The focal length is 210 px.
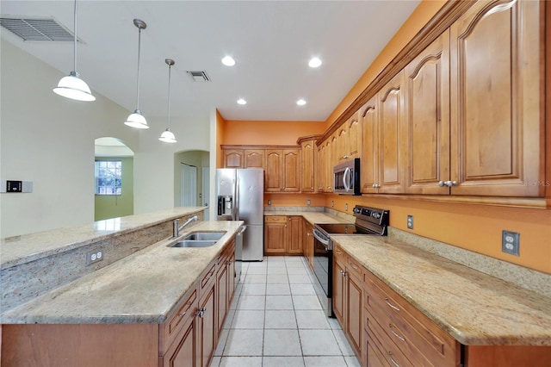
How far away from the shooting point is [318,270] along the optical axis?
283 centimetres

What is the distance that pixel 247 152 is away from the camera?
466 cm

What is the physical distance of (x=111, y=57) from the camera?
2596 mm

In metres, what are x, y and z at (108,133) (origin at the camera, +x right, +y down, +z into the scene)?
(-3.13, -0.95, 3.97)

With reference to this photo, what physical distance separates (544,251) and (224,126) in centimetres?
484

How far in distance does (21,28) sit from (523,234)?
14.4 feet

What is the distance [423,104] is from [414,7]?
1.07 metres

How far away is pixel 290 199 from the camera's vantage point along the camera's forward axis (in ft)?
16.3

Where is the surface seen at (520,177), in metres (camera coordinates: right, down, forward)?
(0.99, -0.02, 0.85)

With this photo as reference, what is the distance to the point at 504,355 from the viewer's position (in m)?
0.81

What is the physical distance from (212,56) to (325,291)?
3081 millimetres

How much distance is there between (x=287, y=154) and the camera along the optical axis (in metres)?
4.70

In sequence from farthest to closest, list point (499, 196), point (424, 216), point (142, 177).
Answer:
point (142, 177)
point (424, 216)
point (499, 196)

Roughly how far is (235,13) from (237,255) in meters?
2.82

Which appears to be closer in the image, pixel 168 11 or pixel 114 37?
pixel 168 11

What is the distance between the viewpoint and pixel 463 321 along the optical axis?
83 centimetres

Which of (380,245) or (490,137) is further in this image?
(380,245)

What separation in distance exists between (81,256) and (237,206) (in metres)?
3.01

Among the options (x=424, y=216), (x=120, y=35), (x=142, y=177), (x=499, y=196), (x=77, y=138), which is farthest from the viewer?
(x=142, y=177)

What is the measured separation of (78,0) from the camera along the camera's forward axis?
1.78m

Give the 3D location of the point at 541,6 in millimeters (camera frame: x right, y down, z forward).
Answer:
(1014, -673, 803)

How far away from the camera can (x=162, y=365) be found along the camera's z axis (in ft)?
3.02

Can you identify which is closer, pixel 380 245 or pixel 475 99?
pixel 475 99
